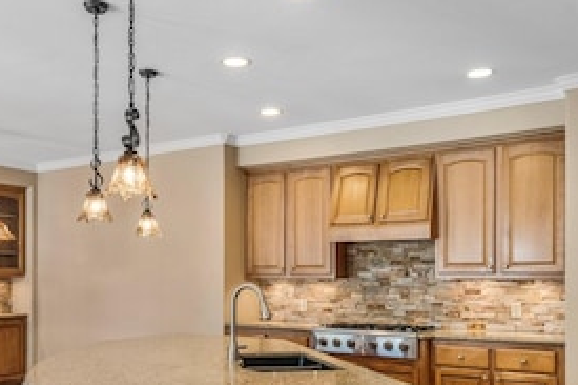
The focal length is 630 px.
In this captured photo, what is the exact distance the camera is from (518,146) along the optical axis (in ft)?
16.4

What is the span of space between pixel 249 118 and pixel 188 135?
0.81m

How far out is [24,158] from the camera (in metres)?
7.03

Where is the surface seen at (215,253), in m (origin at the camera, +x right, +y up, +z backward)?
(-0.70, -0.59, -5.84)

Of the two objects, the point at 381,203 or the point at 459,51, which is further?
the point at 381,203

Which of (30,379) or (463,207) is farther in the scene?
(463,207)

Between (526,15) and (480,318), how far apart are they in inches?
103

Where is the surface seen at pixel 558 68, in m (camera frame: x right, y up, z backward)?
(1.70, 0.75, -4.36)

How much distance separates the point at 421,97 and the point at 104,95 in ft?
7.83

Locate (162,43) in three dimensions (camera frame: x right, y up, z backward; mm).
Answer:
(-744, 842, -3802)

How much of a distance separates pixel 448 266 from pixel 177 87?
2.52 m

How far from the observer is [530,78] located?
4.58m

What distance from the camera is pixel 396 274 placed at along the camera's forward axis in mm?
5695

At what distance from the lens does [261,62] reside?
4.15 meters

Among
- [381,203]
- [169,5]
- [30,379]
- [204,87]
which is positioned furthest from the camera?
[381,203]

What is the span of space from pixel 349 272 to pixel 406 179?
105 centimetres

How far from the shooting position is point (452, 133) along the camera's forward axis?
5.16 meters

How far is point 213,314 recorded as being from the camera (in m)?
5.74

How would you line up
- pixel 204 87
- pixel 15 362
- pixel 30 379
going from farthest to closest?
pixel 15 362 → pixel 204 87 → pixel 30 379

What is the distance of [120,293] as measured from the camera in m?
6.45

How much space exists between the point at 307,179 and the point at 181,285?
1.57 meters

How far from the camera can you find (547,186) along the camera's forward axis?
4843mm

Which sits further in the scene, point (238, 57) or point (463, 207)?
point (463, 207)
